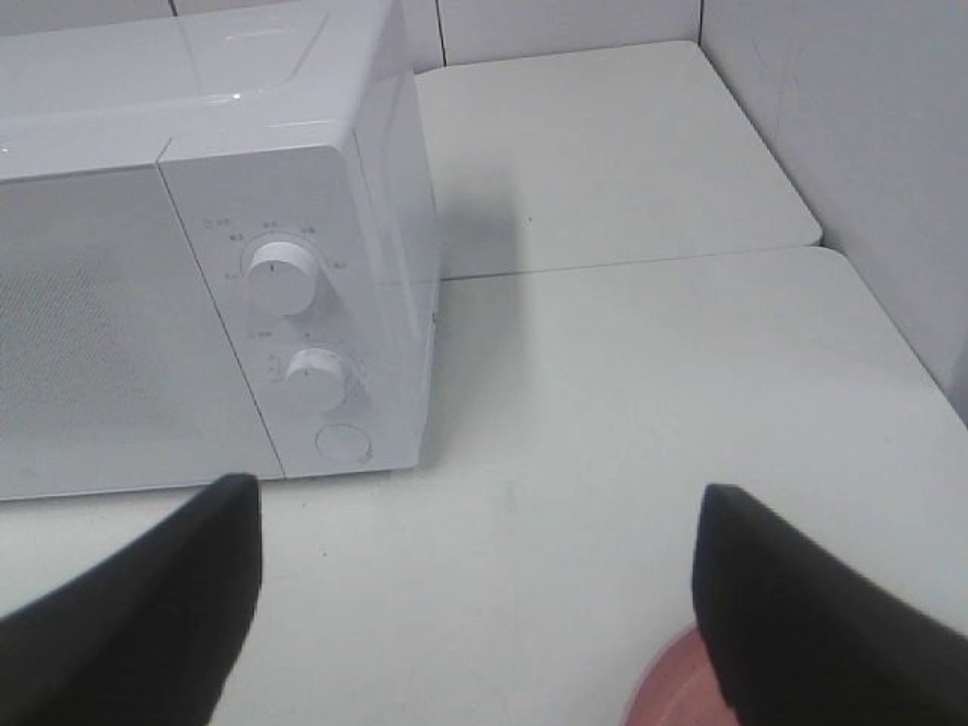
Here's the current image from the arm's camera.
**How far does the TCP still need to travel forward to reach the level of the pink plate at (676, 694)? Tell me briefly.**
Something like 0.195 metres.

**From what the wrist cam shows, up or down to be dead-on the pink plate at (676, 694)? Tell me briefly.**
Down, toward the pink plate at (676, 694).

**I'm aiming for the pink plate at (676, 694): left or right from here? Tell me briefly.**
I'd say right.

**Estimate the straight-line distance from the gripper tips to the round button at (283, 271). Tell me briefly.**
Around 0.292 metres, I'd say.

